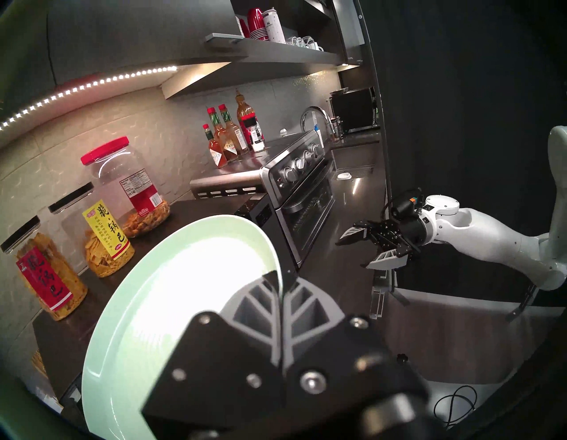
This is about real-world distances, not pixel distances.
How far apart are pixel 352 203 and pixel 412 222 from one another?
559 millimetres

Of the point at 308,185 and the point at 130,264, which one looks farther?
the point at 308,185

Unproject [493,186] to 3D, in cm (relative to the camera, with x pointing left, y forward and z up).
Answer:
(-90.2, 76.8, 13.9)

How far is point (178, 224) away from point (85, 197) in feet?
0.658

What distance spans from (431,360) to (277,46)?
163.0cm

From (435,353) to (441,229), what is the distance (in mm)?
1041

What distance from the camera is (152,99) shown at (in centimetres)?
63.0

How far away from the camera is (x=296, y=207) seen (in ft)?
1.850

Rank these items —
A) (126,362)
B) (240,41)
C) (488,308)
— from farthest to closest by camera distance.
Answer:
(488,308) > (240,41) > (126,362)

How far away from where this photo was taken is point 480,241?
0.399 metres

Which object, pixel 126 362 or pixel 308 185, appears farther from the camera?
pixel 308 185

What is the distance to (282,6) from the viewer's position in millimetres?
996

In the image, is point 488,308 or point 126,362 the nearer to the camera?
point 126,362

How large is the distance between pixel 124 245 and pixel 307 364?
47.4 cm

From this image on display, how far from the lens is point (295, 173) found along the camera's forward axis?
594 mm

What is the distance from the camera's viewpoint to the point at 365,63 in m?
2.468

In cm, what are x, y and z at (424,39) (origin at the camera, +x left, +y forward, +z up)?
(-49.7, 59.6, 62.6)

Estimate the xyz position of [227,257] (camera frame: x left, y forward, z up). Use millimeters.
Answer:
(42, 165, -30)

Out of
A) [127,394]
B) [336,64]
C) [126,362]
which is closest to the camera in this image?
[127,394]

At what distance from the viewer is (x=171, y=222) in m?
0.520

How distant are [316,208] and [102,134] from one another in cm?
69.2

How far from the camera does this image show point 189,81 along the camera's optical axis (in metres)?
0.597

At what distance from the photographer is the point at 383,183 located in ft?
3.414
